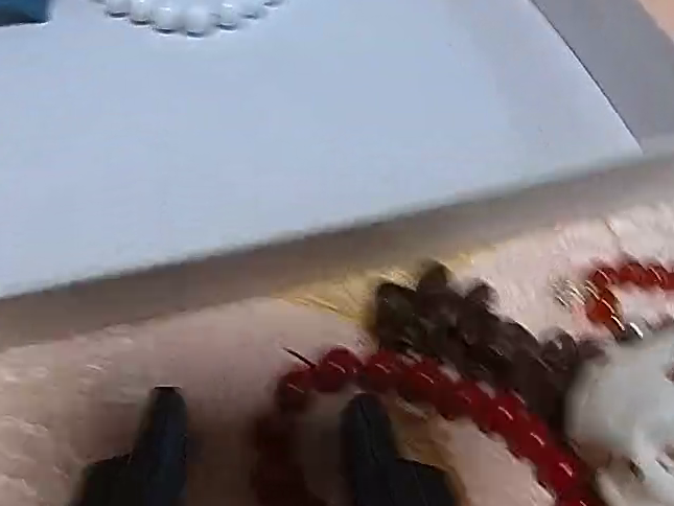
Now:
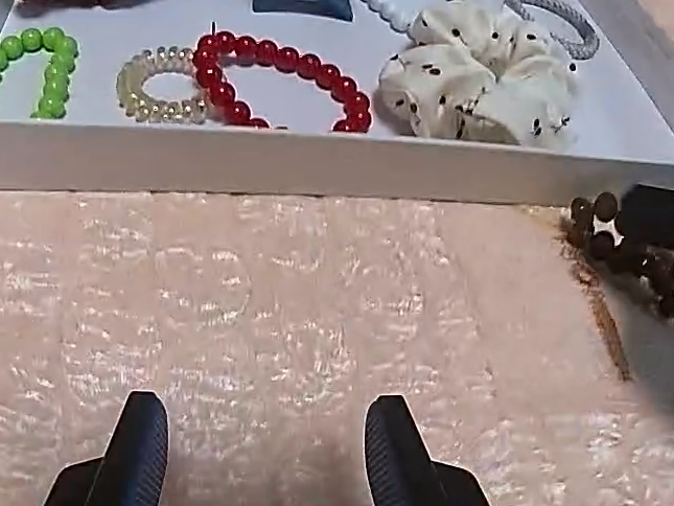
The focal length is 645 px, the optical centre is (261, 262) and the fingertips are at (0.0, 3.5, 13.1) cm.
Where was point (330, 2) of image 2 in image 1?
[11, 5]
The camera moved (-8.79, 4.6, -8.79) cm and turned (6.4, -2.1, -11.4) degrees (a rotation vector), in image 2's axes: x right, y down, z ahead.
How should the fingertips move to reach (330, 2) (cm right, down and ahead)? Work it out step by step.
In image 1: (11, 5)
Lens distortion: too large to triangulate
Depth by eye ≈ 28.0 cm
Right of the camera ≈ 3.2 cm
Down from the camera ≈ -12.0 cm
Offset = (right, down, depth) - fingertips = (3.2, -12.0, 28.0) - (0.0, 3.5, 13.1) = (3.2, -15.5, 14.9) cm
Between the fingers? no
